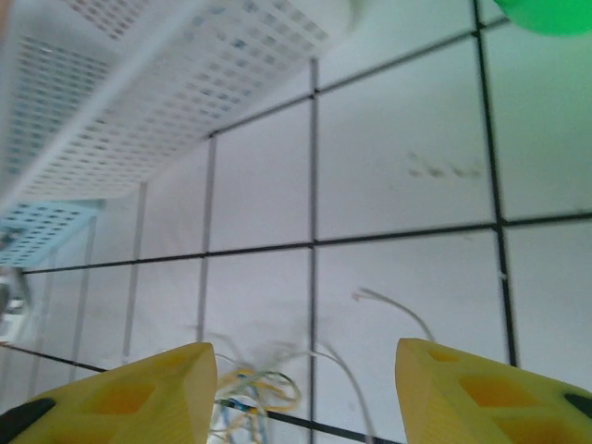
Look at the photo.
**Question:** What's the camera's distance to the spot at pixel (x=176, y=87)?
1. 10 cm
2. 21 cm
**Answer:** 2

**Question:** Can you tell me which is farther away, the spot at pixel (x=227, y=302) or the spot at pixel (x=55, y=100)?
1. the spot at pixel (x=227, y=302)
2. the spot at pixel (x=55, y=100)
**Answer:** 2

**Question:** Work out how far the spot at pixel (x=479, y=322) is from the spot at pixel (x=55, y=100).
1. 29 cm
2. 42 cm
**Answer:** 2

